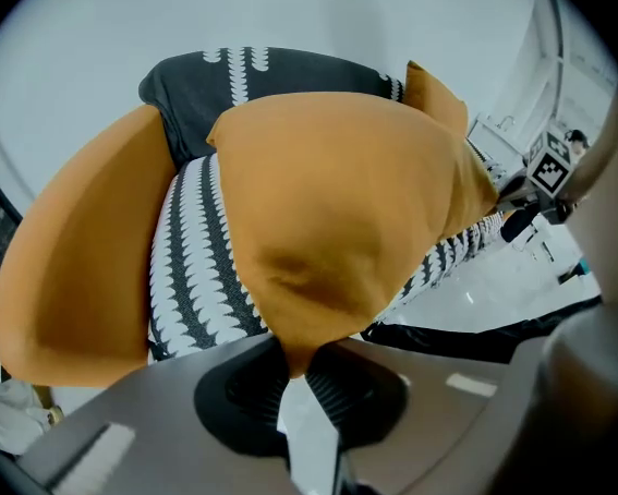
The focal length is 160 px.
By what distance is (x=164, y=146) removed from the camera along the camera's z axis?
0.300 metres

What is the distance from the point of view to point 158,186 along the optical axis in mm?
257

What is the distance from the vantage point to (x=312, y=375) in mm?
98

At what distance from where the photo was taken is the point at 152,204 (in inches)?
8.88

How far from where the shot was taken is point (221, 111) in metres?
0.369

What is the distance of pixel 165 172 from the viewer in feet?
0.964

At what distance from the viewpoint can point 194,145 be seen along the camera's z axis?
0.384 metres

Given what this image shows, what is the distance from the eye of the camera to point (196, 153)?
39.6 centimetres

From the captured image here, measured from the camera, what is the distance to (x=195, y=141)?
38.0cm
